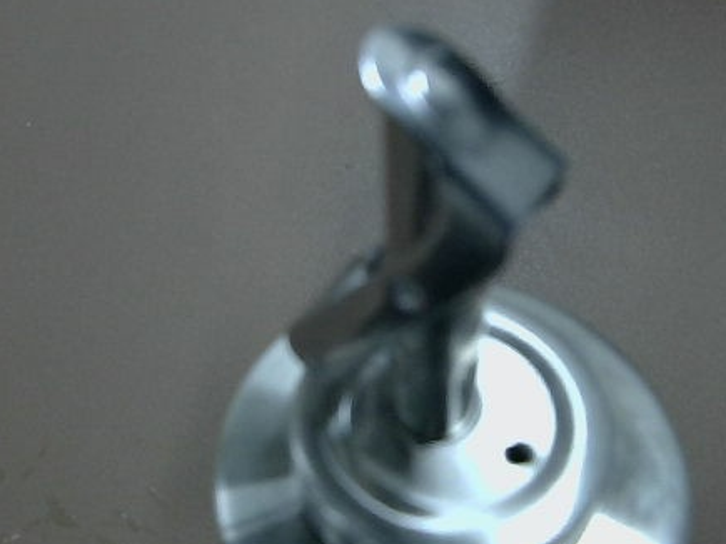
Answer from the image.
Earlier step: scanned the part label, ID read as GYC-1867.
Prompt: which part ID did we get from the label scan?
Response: GYC-1867

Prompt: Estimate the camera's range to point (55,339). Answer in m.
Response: 0.25

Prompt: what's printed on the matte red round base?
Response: The base isn't matte red, it's shiny silver, and no print is visible.

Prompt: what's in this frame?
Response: A blurry close-up of a shiny silver metal fitting with a round base and a bent lever-like part on top, against a plain grey-brown surface.

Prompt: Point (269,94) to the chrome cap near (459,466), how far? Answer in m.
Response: 0.18

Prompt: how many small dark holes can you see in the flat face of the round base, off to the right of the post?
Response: One

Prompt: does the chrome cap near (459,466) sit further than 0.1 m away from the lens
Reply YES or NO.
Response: YES

